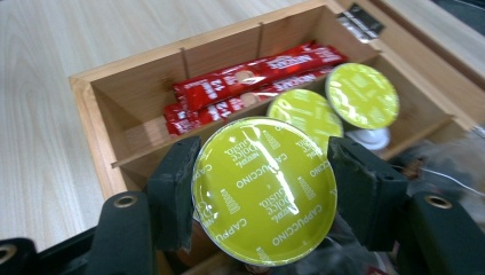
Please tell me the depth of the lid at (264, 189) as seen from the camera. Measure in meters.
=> 0.07 m
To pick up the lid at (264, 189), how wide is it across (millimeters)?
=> 44 mm
